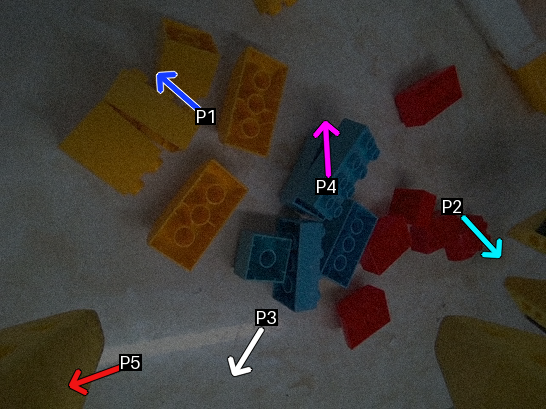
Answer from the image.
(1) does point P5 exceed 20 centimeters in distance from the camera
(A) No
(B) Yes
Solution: A
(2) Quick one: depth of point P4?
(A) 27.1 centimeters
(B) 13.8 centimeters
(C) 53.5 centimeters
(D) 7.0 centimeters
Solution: A
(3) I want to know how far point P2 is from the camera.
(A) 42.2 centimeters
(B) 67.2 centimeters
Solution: A
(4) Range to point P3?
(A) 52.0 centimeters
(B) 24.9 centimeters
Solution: B
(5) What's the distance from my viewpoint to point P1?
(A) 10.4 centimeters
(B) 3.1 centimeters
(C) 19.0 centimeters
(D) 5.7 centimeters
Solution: C
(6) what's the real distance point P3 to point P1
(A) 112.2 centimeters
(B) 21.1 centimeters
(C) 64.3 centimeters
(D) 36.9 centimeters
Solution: B
